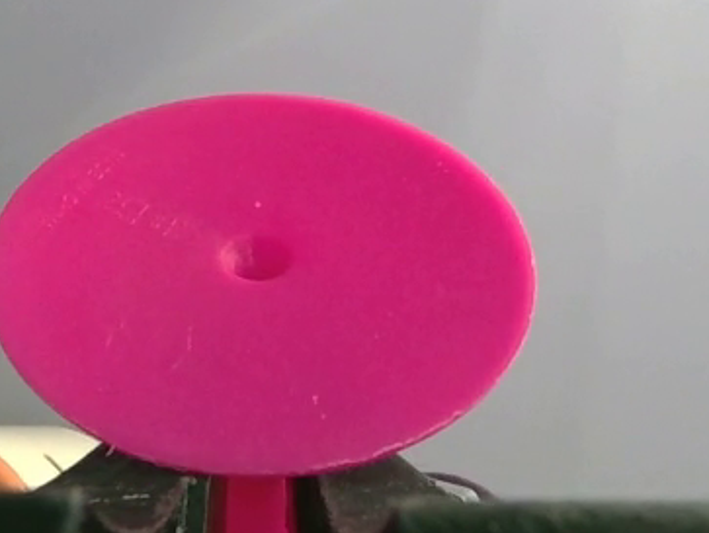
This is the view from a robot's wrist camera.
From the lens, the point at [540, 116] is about 0.633m away.
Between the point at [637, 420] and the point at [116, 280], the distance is 0.593m.
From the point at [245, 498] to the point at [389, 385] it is 0.022m.
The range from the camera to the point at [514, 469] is 0.629m.
